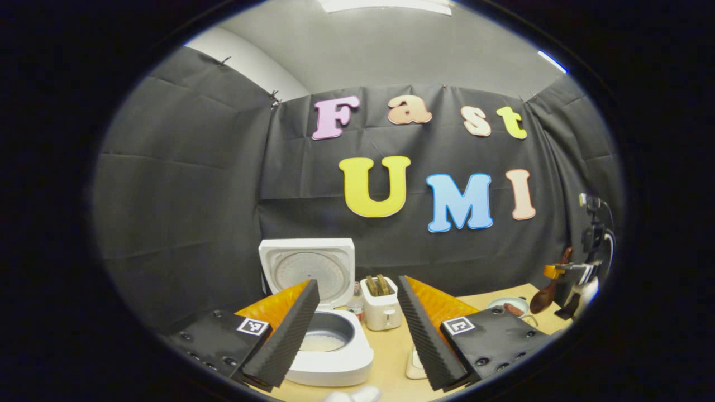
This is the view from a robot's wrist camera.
Give me the range from the camera to pixel 355,162. Roughly is fine.
92 cm
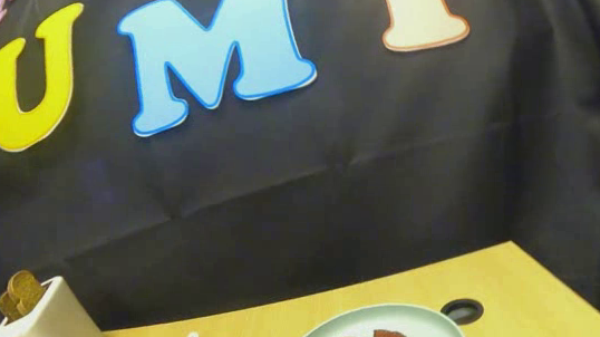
Give me the range from the camera to pixel 264,309. Roughly is fine.
53 cm
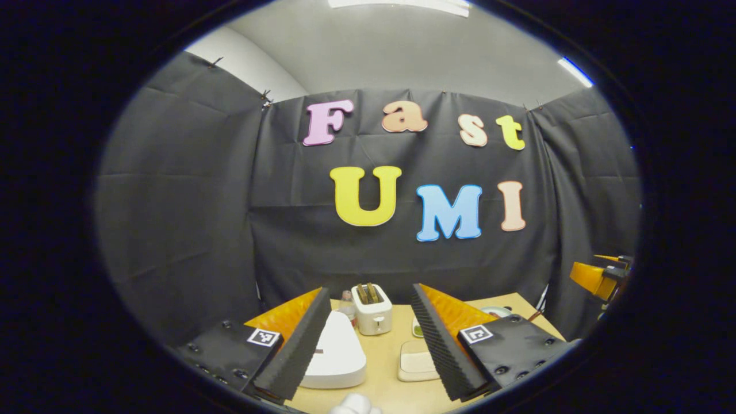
Give me the range from the camera to pixel 279,183. Roughly is fine.
97 cm
